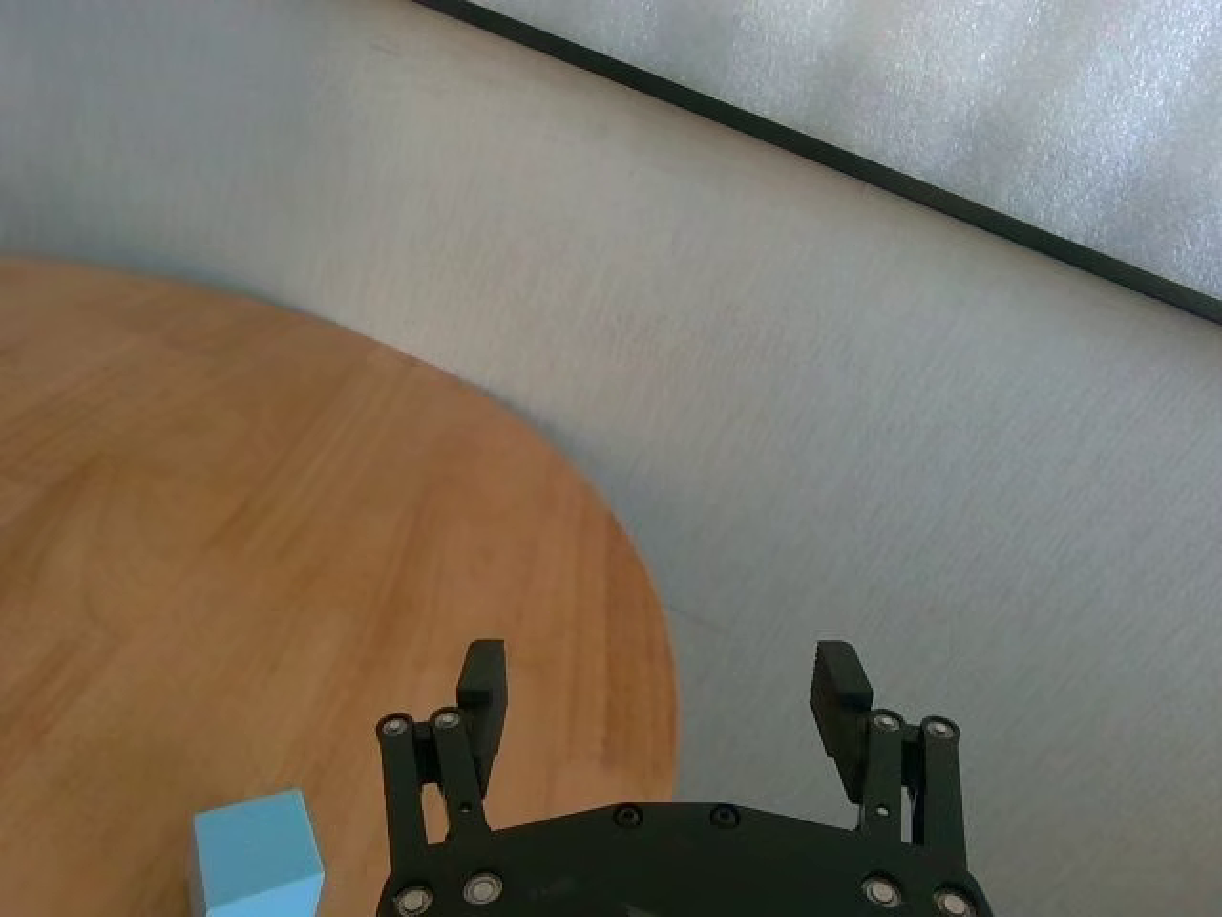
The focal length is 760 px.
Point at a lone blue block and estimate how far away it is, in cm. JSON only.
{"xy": [254, 858], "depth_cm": 21.0}
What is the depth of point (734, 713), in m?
0.651
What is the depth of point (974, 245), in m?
0.461
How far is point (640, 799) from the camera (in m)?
0.308
